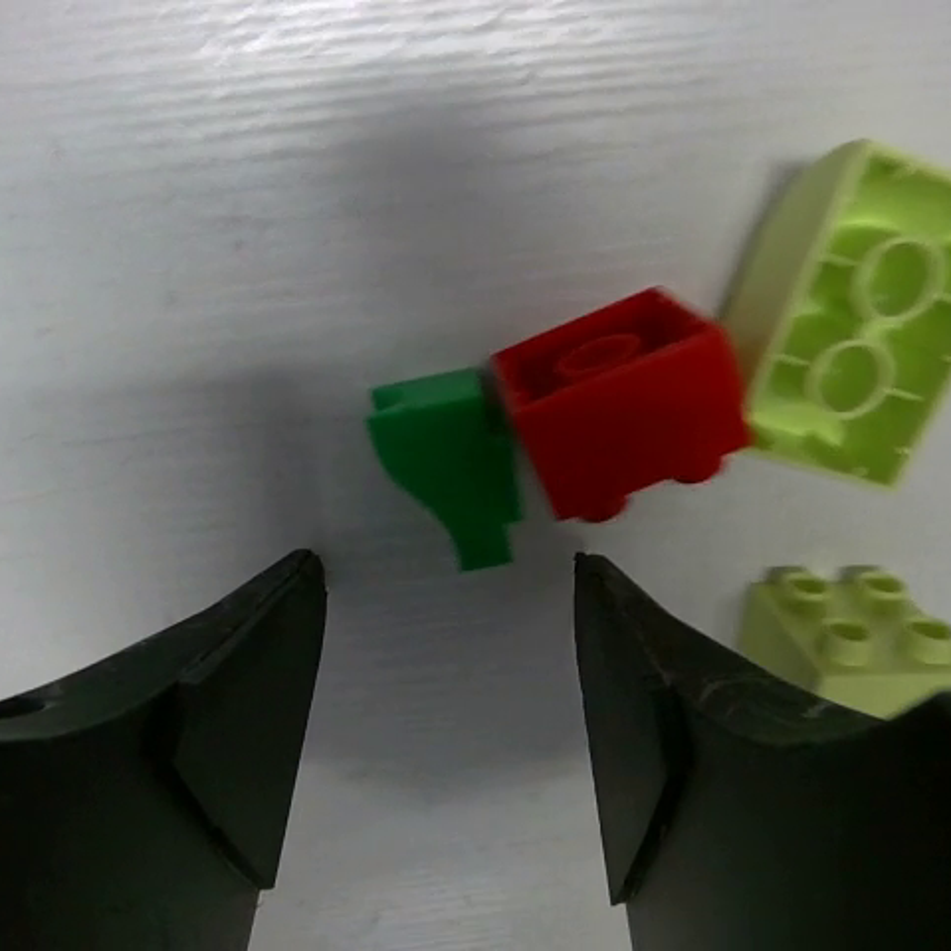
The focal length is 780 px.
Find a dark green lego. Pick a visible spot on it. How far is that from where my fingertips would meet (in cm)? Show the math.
Where the fingertips would meet: at (446, 570), depth ~ 14.9 cm
Dark green lego: at (438, 430), depth ~ 12.7 cm
Ahead = object depth - fingertip depth = 12.7 - 14.9 = -2.2 cm
Right of the fingertips ~ 0.0 cm
Down from the fingertips ~ -2.5 cm
Total distance = sqrt(ahead**2 + right**2 + down**2) = sqrt((-2.2)**2 + 0.0**2 + (-2.5)**2) = 3.3 cm
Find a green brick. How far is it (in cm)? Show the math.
Pixel: (878, 266)
Opposite edges: (774, 455), (933, 167)
Size in the image = sqrt((933 - 774)**2 + (455 - 167)**2) = 329 px
Physical size ~ 4.7 cm
Depth = focal length * physical size / size in the image = 780 * 4.7 / 329 = 11.1 cm
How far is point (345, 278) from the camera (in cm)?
13.1
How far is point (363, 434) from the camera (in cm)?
14.2
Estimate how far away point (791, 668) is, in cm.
14.6
